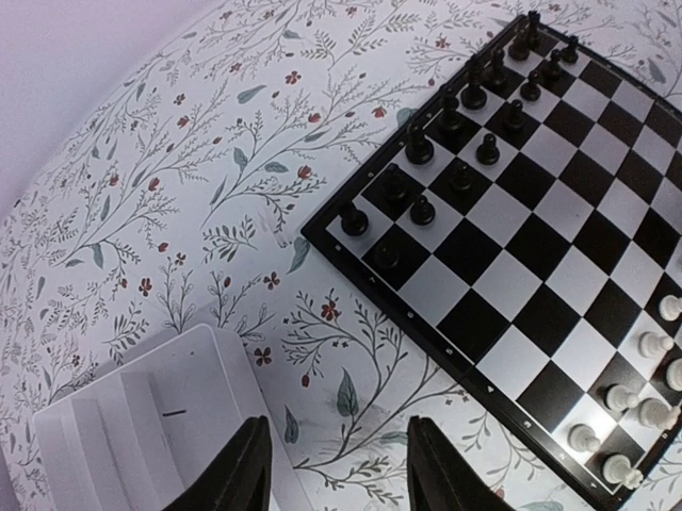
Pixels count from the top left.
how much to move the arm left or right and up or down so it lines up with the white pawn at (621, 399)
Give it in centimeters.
right: 16.1; down: 5.5

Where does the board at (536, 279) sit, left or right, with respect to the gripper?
right

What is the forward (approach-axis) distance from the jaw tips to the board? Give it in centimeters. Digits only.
10.5

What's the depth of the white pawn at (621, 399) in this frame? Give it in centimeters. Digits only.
15.2

